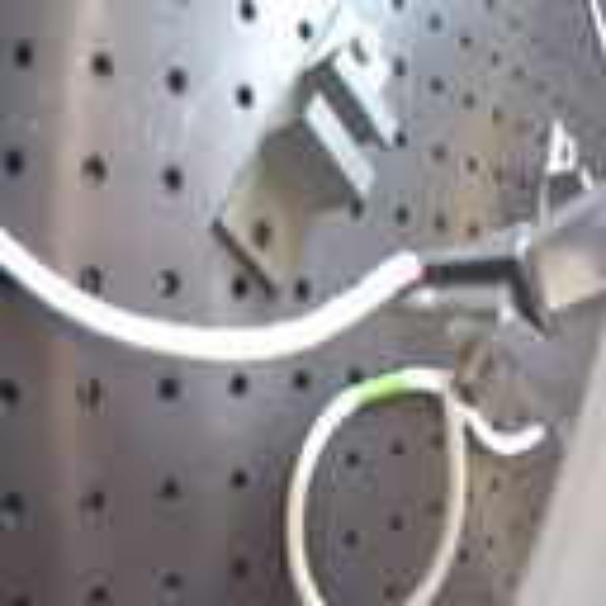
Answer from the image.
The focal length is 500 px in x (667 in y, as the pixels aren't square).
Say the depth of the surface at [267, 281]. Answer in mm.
About 164 mm
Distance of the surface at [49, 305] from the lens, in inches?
About 5.0 in
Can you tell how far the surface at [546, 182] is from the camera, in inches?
About 10.6 in
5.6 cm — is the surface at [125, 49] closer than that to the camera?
No
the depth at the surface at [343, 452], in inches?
About 7.3 in
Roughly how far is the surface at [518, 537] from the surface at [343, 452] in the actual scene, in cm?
About 14.6 cm
